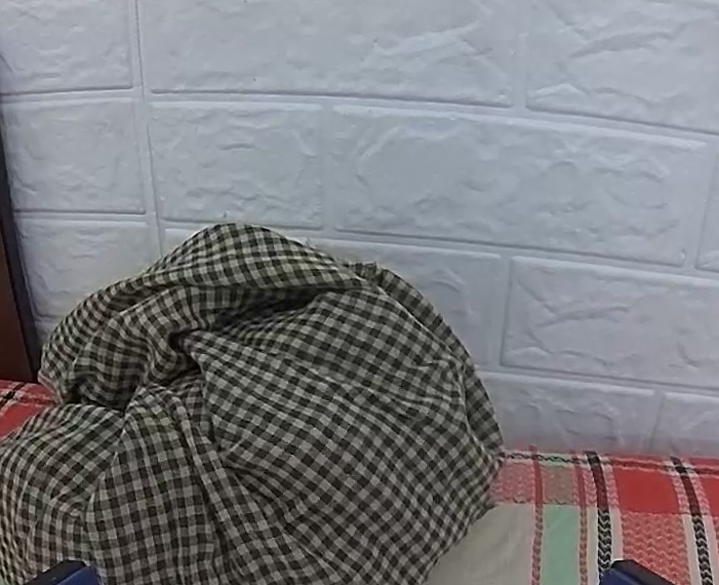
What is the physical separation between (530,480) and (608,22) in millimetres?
232

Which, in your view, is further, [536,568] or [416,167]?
[416,167]

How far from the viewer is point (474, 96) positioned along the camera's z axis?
1.215ft

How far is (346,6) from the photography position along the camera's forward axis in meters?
0.36

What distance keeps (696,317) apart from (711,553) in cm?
13.3

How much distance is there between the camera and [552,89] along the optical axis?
361 mm

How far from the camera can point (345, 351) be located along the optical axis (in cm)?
29.2

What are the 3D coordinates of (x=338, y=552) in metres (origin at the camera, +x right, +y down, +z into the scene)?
(-0.007, 0.092, 0.263)

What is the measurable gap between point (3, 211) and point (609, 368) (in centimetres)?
37.1

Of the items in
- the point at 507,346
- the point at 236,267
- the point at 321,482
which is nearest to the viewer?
the point at 321,482

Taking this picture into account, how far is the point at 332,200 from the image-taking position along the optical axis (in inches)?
16.14

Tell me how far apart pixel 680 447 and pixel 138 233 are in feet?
1.15

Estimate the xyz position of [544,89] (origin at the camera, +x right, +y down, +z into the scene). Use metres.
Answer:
(0.089, -0.100, 0.362)

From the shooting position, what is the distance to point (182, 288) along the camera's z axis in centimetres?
30.7

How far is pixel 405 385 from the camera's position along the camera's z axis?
29.1 centimetres

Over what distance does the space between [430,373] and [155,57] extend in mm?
226

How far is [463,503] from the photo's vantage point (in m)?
0.30

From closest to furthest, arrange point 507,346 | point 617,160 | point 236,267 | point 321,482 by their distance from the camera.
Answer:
point 321,482
point 236,267
point 617,160
point 507,346

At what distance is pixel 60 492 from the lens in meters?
0.26

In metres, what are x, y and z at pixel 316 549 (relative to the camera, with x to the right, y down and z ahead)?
(-0.015, 0.090, 0.261)

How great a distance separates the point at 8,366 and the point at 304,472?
0.31 m

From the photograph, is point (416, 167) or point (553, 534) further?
point (416, 167)

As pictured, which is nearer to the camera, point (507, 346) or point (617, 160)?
point (617, 160)
